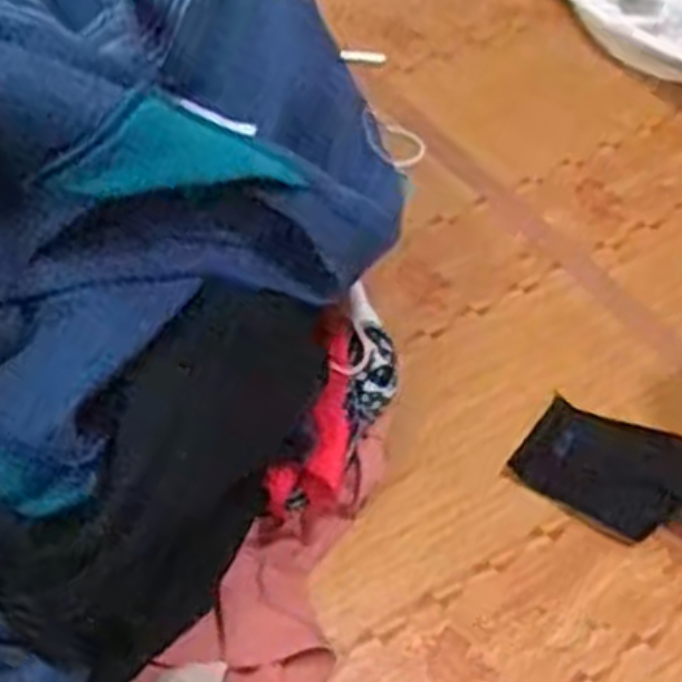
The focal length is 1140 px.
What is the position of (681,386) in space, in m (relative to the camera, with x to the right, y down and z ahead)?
(0.264, 0.036, 0.888)

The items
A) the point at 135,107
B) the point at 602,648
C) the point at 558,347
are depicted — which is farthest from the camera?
the point at 558,347

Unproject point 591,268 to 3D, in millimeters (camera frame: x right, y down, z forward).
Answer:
(209, -59, 969)

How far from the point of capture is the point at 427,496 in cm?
80.7

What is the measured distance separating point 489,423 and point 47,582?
0.375 metres

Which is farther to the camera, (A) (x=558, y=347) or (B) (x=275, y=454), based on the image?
(A) (x=558, y=347)

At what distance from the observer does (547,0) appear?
1.249 m

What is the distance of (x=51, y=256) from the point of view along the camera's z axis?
633 mm

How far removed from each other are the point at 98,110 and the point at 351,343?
0.263 meters

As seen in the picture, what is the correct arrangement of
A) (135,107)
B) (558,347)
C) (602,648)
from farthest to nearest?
1. (558,347)
2. (602,648)
3. (135,107)

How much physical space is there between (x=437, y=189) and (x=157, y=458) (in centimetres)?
46.2

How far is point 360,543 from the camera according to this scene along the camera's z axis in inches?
30.50

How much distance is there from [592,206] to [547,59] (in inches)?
8.83

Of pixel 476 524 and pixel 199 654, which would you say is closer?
pixel 199 654

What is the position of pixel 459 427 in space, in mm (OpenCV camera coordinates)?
(89, 65, 852)

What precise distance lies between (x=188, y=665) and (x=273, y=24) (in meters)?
0.414

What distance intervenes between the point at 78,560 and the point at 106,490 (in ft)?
0.135

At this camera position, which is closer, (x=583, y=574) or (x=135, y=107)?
(x=135, y=107)

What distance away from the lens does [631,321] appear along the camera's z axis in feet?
3.056

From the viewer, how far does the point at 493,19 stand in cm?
122.8

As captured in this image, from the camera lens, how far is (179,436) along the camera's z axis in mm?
656

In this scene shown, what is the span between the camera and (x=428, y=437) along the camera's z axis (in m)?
0.841

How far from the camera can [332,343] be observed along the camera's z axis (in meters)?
0.809
